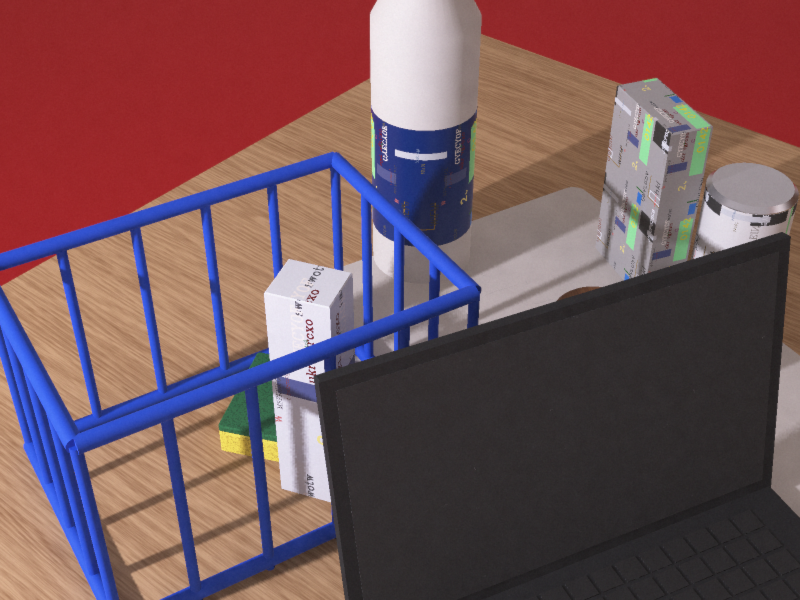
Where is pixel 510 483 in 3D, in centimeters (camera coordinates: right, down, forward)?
(6.8, 11.3, 71.8)

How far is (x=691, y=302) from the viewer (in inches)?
28.41

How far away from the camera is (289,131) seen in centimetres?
123.0

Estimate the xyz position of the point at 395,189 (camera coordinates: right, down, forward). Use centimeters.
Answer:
(-0.4, -9.2, 97.3)

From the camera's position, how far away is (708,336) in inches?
29.13

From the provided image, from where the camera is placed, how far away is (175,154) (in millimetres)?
2829

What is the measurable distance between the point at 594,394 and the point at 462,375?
3.89 inches

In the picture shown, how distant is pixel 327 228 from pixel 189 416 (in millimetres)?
268

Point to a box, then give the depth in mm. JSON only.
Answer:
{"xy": [292, 326], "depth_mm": 735}

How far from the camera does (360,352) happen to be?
938mm

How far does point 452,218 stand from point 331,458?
1.257 feet

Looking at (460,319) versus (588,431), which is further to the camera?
(460,319)

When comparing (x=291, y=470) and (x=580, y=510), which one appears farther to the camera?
(x=291, y=470)

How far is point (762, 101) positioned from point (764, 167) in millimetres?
2203

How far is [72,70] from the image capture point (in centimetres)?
316.3

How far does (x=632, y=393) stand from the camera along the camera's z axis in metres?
0.732

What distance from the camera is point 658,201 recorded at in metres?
0.942
